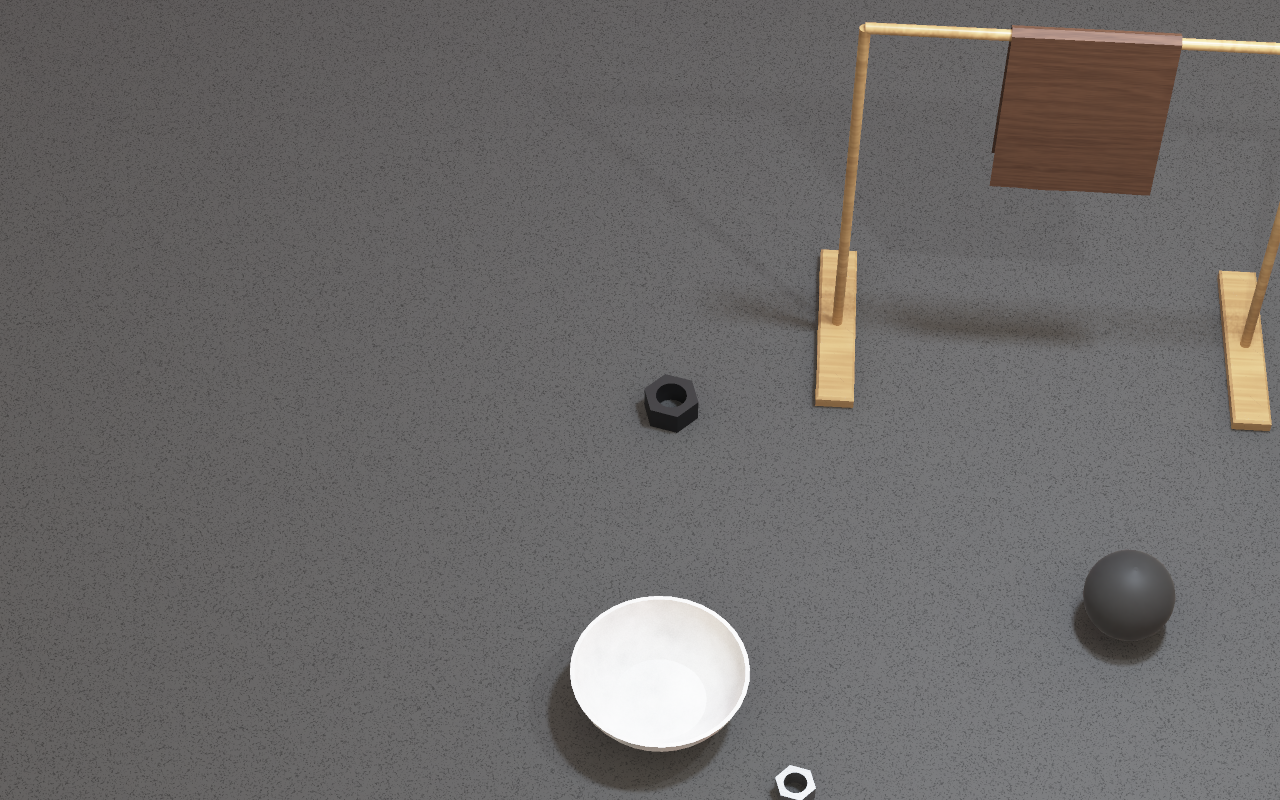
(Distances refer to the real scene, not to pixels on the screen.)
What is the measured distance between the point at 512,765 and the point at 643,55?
73.4cm

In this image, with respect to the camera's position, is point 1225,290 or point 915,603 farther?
point 1225,290

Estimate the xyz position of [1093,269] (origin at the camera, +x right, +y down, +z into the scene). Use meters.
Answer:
(0.375, -0.108, 2.180)

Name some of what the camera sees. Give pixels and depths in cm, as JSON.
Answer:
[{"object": "ball", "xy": [1129, 595], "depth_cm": 190.0}]

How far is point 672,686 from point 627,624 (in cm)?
5.6

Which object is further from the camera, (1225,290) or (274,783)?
(1225,290)

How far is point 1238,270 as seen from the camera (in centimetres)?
218.0

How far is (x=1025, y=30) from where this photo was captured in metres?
1.867

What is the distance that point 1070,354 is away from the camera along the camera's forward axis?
212.2 cm

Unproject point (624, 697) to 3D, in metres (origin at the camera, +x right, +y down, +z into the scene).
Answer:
(-0.011, 0.215, 1.910)

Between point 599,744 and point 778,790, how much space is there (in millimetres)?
134

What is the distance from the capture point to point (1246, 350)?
2.109m

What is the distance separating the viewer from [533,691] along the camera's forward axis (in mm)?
1918

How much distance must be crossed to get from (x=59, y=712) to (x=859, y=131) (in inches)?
28.42

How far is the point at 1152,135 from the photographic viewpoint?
1.928 meters

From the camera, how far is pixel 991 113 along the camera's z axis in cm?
229.4

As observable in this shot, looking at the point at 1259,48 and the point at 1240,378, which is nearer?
the point at 1259,48

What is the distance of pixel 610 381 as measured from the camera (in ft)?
6.896
